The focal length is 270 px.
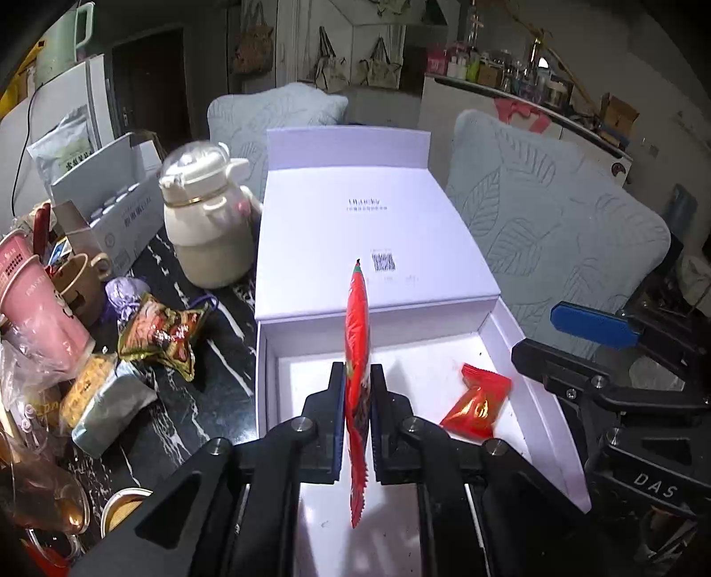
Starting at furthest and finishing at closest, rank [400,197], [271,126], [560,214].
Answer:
[271,126] > [560,214] > [400,197]

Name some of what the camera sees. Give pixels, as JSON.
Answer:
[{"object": "long red snack packet", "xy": [357, 337]}]

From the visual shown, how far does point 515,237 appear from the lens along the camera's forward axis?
398 millimetres

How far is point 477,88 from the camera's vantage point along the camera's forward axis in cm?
97.0

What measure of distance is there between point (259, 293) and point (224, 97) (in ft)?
1.888

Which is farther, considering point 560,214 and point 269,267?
point 560,214

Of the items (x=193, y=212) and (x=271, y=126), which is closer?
(x=193, y=212)

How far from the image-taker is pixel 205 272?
269mm

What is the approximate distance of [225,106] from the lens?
0.460 metres

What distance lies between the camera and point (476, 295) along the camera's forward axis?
0.234 metres

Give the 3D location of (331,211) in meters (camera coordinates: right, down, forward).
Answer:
(-0.024, -0.093, 0.276)

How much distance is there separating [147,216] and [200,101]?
3.244 metres

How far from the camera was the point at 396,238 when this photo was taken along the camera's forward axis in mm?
261

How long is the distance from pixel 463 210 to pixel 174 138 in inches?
142.59

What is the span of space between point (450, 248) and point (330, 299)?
135mm

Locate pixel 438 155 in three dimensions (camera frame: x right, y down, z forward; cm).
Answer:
(48.7, -84.2, 136.8)

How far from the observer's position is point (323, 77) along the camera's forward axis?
1.330 metres

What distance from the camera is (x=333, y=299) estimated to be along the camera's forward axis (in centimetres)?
21.8
